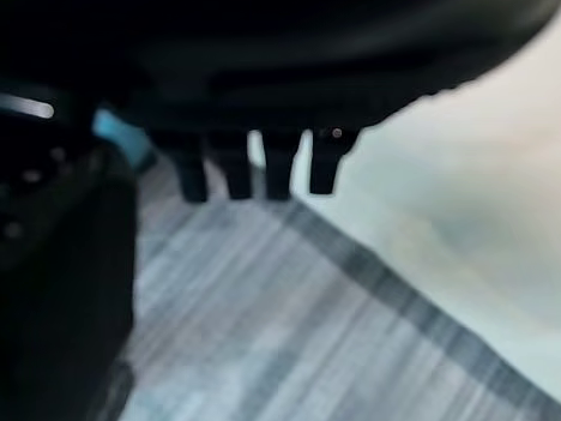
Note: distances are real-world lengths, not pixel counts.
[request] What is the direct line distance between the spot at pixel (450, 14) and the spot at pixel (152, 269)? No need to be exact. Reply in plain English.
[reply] Estimated: 0.59 metres.
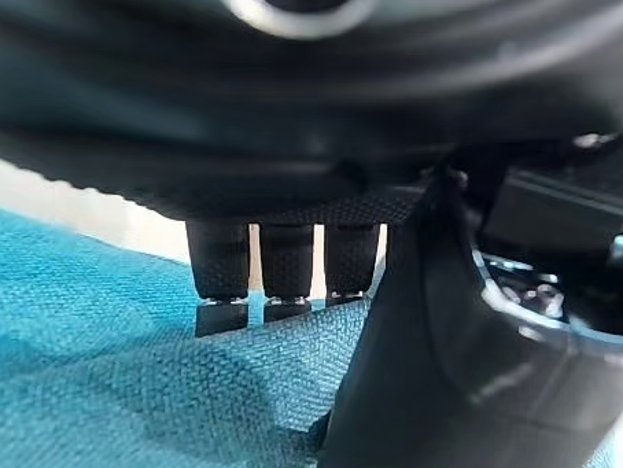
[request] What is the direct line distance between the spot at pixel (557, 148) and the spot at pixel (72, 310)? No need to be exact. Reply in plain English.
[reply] Estimated: 0.12 metres.
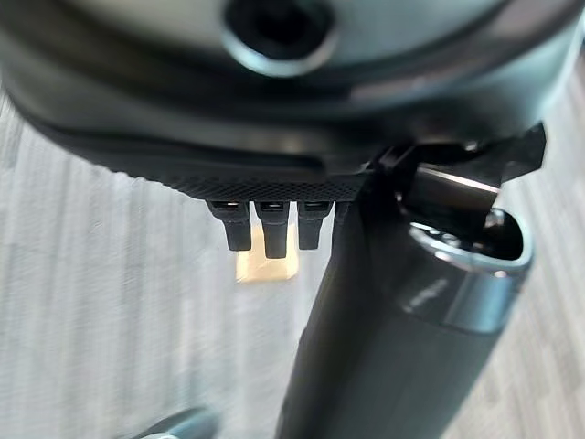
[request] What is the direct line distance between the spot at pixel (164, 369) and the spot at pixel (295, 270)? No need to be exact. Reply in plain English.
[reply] Estimated: 0.30 metres.
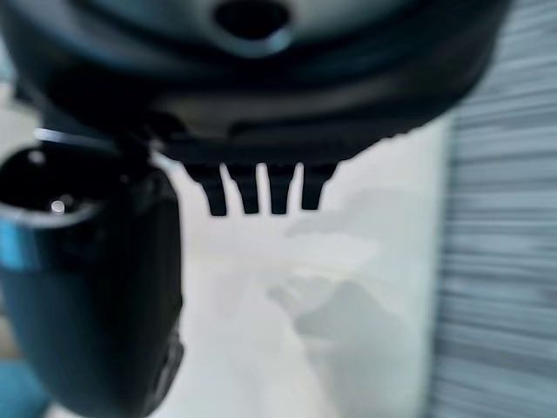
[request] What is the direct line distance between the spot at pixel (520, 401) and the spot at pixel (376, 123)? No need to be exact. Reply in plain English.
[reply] Estimated: 0.57 metres.
